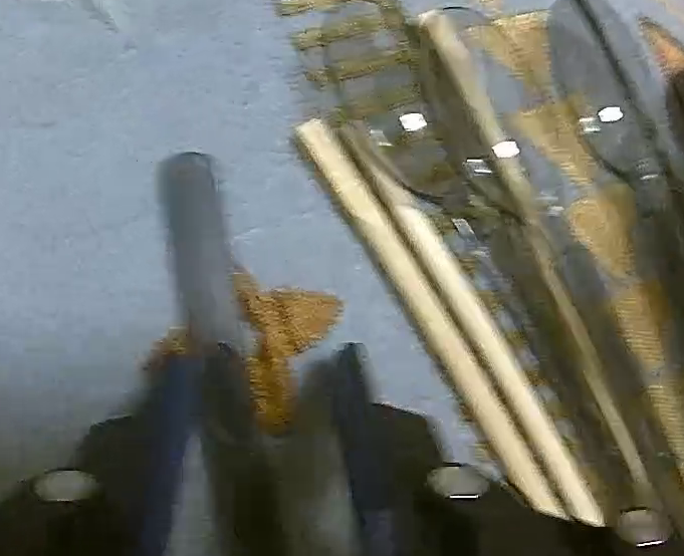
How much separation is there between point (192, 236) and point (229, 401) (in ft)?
0.121

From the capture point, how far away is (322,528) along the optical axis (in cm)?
13.0

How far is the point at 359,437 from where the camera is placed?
9.4 centimetres

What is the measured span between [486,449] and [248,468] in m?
0.055

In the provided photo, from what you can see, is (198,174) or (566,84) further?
(566,84)

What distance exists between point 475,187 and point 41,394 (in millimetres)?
111

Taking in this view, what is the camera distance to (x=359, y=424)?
0.318ft

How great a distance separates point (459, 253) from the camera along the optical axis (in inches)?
5.67

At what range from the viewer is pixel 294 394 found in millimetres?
132

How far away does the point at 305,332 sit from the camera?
0.441 feet

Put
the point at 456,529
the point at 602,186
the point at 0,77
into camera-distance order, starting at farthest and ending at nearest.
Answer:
the point at 602,186, the point at 0,77, the point at 456,529

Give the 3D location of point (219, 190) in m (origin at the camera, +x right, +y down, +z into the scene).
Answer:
(-0.027, -0.019, 0.134)

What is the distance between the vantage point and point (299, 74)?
14.1cm

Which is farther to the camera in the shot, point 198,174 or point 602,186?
point 602,186

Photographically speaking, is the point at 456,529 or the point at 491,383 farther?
the point at 491,383

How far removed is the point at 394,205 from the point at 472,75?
0.139ft

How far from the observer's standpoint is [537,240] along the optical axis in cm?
14.9

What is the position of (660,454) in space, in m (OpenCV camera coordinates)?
(0.089, 0.050, 0.150)

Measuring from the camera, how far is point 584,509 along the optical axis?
142mm

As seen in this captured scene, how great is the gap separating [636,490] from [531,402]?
0.045 m

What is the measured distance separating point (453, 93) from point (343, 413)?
87 millimetres

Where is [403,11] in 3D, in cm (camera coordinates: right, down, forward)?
(1.7, -6.8, 14.9)

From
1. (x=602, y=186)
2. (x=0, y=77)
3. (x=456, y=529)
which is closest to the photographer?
(x=456, y=529)
